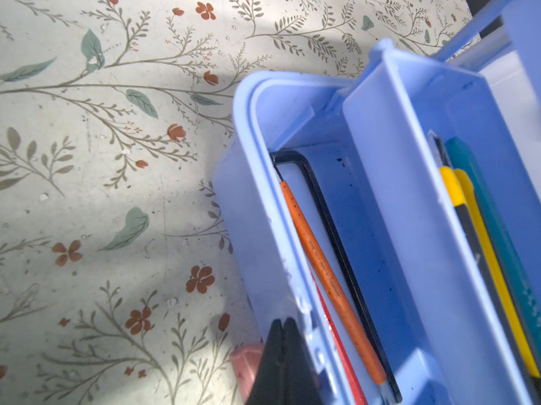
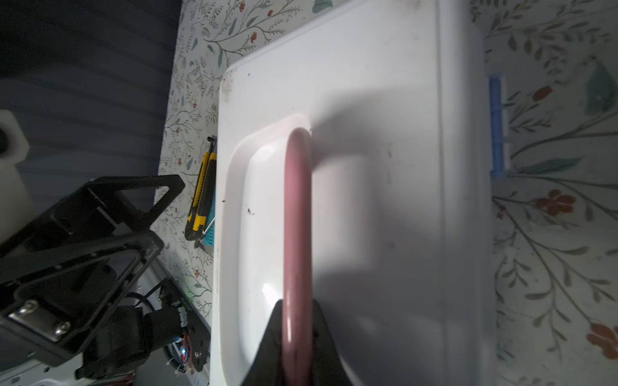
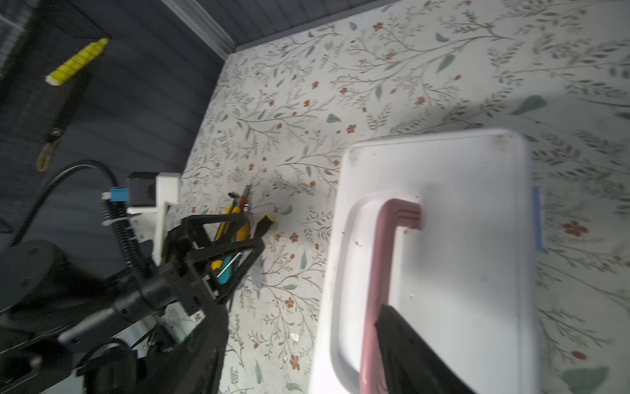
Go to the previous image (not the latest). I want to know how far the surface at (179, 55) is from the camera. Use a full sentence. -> The range from the camera to the surface at (179, 55) is 53.5 centimetres.
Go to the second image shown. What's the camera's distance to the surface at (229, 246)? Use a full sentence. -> The range from the camera to the surface at (229, 246) is 13.7 centimetres.
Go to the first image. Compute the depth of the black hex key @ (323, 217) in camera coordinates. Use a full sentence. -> The scene depth at the black hex key @ (323, 217) is 18.6 centimetres.
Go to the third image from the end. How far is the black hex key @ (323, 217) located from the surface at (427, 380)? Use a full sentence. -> From the black hex key @ (323, 217) to the surface at (427, 380) it is 16.7 centimetres.
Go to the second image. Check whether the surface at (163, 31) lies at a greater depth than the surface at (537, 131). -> yep
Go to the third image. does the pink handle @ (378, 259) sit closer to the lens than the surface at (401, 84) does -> yep
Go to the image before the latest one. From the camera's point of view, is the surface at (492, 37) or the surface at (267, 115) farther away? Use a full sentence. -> Comparing the surface at (267, 115) with the surface at (492, 37), the object at greater depth is the surface at (492, 37).
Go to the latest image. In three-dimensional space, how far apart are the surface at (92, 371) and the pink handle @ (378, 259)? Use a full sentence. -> Measured in 3D, the distance from the surface at (92, 371) to the pink handle @ (378, 259) is 47.5 centimetres.
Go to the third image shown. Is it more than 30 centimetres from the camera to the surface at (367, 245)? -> nope
